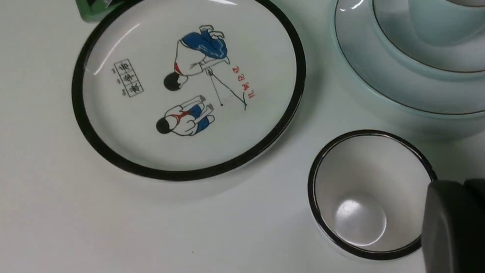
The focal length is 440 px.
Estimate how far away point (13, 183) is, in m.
0.345
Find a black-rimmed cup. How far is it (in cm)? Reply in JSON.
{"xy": [365, 194], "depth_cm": 32.5}
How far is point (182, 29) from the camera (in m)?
0.402
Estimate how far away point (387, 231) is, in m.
0.313
